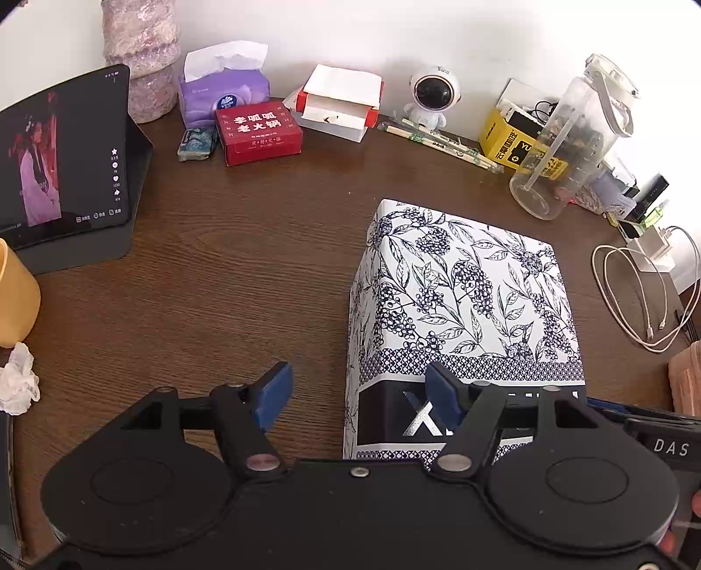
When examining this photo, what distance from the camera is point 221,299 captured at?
0.921 feet

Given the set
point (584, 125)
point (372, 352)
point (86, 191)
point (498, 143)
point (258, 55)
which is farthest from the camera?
point (498, 143)

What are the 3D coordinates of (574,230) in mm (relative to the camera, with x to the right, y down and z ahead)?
(384, -102, 482)

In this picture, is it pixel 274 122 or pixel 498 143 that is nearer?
pixel 274 122

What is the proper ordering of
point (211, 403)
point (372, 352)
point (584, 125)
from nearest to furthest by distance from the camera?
point (211, 403)
point (372, 352)
point (584, 125)

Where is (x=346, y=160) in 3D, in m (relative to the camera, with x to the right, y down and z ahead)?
(-0.015, -0.175, 0.425)

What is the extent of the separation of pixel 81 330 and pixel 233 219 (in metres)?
0.203

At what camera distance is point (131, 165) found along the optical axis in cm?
29.2

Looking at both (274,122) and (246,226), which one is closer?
(246,226)

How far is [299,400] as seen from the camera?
0.250 m

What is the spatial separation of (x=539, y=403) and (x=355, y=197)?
0.343 metres

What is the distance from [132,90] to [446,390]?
0.557 meters

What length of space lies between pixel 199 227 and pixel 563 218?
567 mm

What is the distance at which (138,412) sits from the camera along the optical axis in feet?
0.239

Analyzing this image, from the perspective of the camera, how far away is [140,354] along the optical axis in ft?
0.769

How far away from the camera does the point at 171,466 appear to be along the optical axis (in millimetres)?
52

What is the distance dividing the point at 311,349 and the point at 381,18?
0.490 meters

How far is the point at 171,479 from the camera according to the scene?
48 millimetres

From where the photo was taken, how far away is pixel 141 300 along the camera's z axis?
25.9 cm

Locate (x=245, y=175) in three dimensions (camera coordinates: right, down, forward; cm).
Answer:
(-13.9, -13.9, 37.0)

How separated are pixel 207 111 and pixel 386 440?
0.459 m

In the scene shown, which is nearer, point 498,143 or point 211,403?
point 211,403

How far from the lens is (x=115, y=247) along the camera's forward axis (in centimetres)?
27.7
